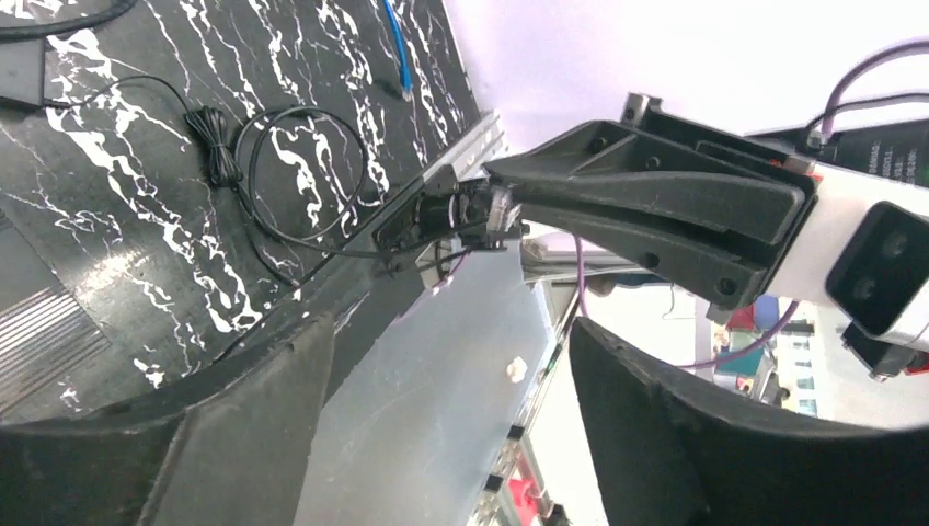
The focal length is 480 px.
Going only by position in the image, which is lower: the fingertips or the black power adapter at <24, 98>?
the fingertips

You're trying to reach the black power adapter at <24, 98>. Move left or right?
left

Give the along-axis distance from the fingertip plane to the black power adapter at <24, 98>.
6.5 inches

